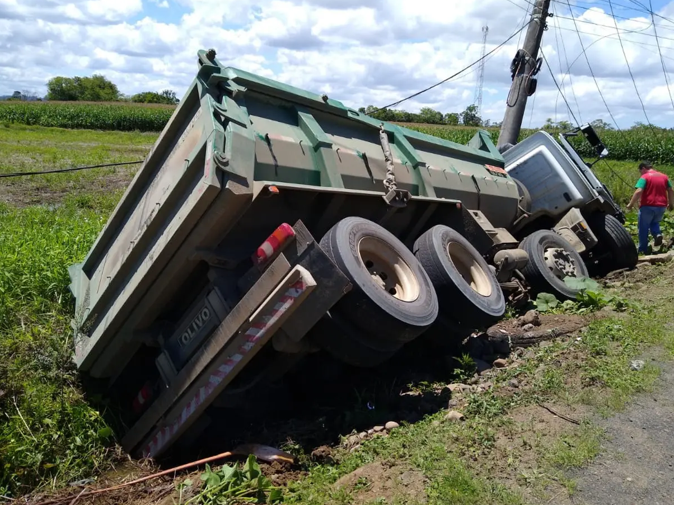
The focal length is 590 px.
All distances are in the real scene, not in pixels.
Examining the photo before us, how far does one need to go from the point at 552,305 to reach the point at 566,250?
1.32 m

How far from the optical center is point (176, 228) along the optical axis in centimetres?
396

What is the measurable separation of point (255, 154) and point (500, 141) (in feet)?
29.7

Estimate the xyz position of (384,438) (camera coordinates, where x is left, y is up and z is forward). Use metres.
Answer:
(-0.32, -1.23, 3.91)

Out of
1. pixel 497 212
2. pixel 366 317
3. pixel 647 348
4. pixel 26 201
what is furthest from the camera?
pixel 26 201

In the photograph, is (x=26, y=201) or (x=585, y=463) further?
(x=26, y=201)

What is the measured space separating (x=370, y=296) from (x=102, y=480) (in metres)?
2.22

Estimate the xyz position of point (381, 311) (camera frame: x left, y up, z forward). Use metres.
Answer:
(-0.30, -0.40, 3.96)

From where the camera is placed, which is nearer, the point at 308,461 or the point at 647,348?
the point at 308,461

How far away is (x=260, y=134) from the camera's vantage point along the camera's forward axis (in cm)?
438

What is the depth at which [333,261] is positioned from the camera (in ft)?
13.2

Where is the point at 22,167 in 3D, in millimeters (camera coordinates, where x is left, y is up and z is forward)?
(7366, 1995, 13874)

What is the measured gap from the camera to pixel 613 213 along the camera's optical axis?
29.3ft

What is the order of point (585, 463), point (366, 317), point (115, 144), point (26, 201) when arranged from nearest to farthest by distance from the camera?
point (585, 463)
point (366, 317)
point (26, 201)
point (115, 144)

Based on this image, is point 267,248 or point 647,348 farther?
point 647,348

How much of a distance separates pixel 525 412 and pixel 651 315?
104 inches

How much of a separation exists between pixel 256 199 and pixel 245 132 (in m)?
0.55

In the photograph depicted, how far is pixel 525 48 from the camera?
1239 centimetres

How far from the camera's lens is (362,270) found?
4074 mm

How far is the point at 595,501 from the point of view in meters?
3.04

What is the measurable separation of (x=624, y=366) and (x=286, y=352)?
268 centimetres

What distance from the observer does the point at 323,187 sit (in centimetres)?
456

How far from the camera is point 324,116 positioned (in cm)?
541
